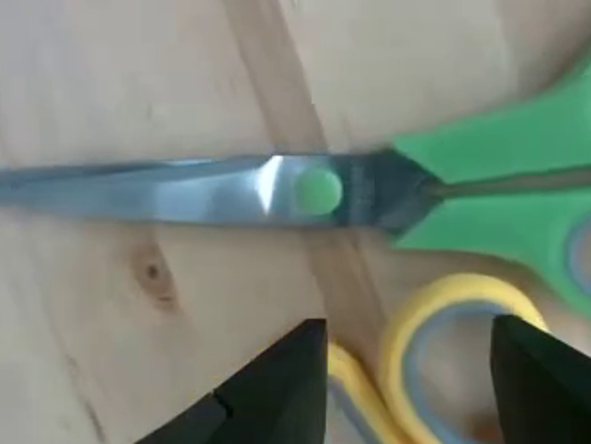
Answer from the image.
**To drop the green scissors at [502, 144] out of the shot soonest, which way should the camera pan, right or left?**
left

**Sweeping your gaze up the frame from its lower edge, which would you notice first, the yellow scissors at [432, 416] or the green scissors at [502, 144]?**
the yellow scissors

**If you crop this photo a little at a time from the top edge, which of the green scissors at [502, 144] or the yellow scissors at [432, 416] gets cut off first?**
the green scissors

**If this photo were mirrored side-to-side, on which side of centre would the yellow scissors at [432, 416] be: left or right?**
left

